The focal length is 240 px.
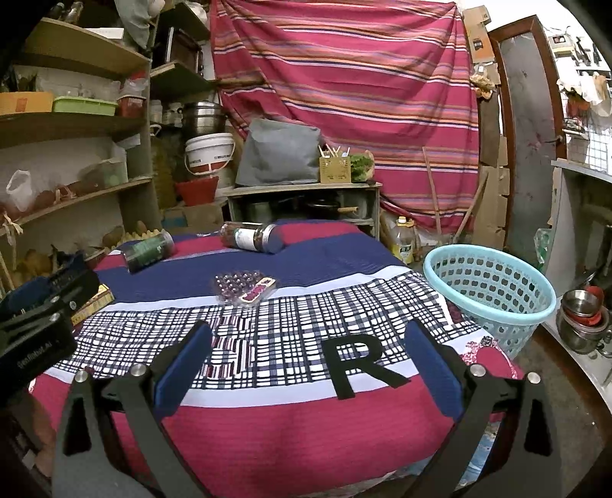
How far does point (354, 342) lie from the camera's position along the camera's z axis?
0.747ft

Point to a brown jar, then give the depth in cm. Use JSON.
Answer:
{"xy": [253, 238], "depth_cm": 46.1}

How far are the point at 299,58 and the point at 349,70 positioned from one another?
0.32 m

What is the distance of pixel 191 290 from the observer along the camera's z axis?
1.141 feet

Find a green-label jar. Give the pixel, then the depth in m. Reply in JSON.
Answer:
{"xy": [149, 251], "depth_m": 0.447}

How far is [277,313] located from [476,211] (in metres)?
1.90

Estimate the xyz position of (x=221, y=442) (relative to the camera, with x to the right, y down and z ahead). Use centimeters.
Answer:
(-6.4, 14.3, 12.5)

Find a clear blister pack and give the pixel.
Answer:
[245, 287]

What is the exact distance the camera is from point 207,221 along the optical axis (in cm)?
100.4

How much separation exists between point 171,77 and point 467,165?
2.02 meters

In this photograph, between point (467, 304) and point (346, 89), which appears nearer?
point (467, 304)

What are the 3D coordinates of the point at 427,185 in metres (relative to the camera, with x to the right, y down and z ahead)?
(0.852, -0.468, 1.469)

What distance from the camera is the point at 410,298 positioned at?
0.899 ft

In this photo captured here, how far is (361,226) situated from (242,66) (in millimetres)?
1296

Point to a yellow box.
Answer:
(92, 303)

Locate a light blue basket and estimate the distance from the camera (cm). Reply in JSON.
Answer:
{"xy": [493, 291], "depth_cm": 37.3}

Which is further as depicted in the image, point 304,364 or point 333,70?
point 333,70

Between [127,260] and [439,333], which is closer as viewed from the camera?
[439,333]

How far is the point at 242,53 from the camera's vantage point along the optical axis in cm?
108.0

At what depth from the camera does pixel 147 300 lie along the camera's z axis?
32.2 cm

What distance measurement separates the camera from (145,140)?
2.741 ft

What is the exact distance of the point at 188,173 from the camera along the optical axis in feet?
3.98
